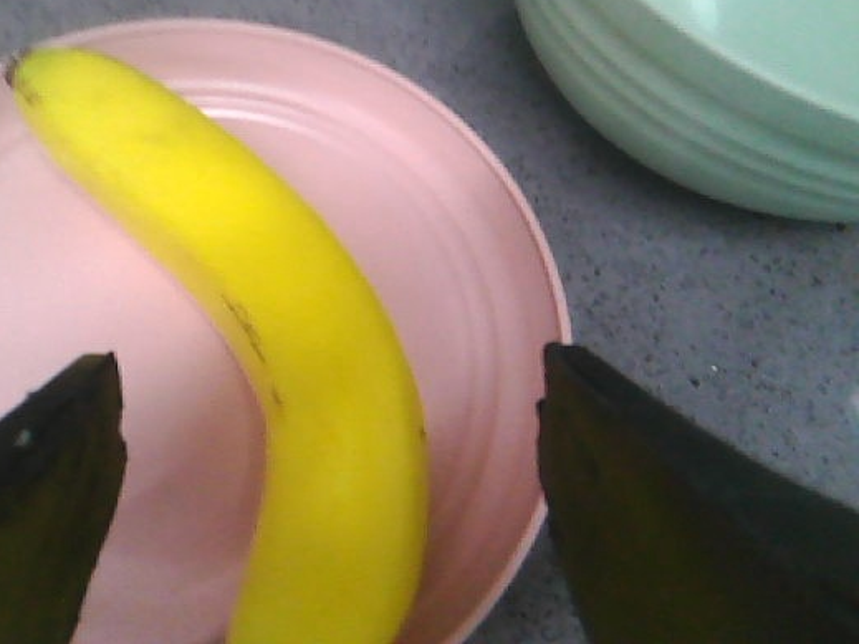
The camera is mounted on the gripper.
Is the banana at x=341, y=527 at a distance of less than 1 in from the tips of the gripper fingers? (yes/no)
No
